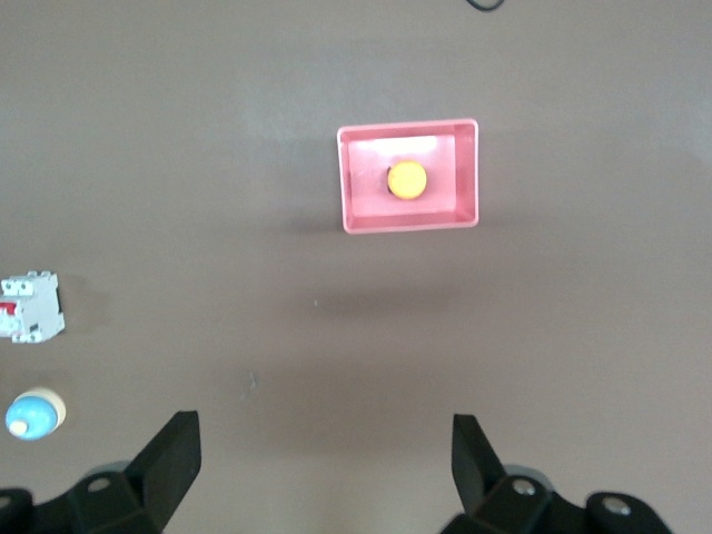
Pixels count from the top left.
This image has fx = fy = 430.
Projected onto the approach axis, the distance from the fingertips to the pink box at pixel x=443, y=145 comes to 367 mm.
To center the yellow button on the tool axis, the gripper moves 62 mm right and 120 mm up.
The vertical component of the pink box's offset from the gripper axis, in the wrist image, is 165 mm up.
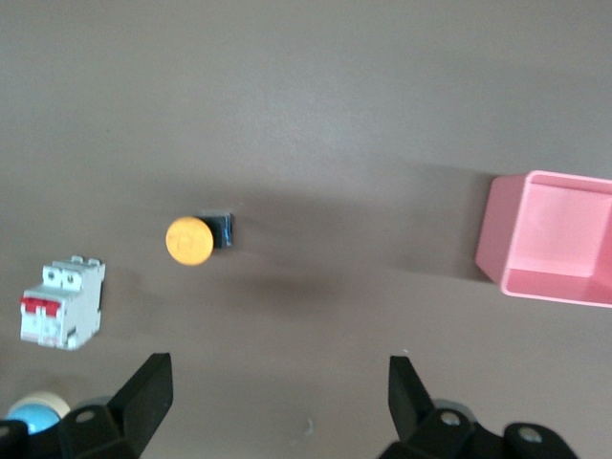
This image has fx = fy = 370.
Projected onto the approach axis, the distance from the fingertips to the pink box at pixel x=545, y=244 comes to 224 mm.
To center the pink box on the tool axis, the gripper moves 262 mm right and 20 mm up.
The vertical component of the yellow button's offset from the gripper axis, in the wrist image, is 34 mm up.
